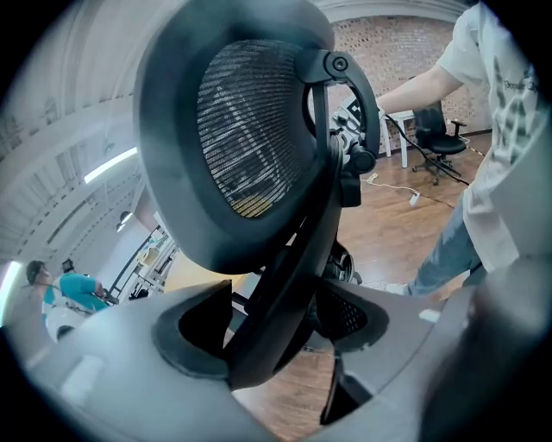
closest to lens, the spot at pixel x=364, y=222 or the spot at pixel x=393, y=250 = spot at pixel x=393, y=250
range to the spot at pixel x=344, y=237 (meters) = 1.29
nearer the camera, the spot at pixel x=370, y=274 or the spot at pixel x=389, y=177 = spot at pixel x=370, y=274
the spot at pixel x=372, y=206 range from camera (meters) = 1.34
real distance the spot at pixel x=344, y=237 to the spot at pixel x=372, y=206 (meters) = 0.54
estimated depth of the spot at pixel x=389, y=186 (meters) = 1.38
